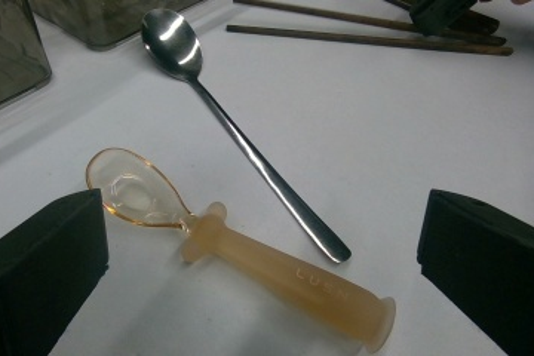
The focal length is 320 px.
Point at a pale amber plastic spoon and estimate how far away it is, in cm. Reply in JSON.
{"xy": [141, 199], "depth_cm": 14.4}
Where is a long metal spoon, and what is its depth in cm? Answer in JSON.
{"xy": [168, 34], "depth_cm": 19.4}
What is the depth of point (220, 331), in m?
0.116
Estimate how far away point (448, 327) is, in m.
0.129
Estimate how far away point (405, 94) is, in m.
0.224
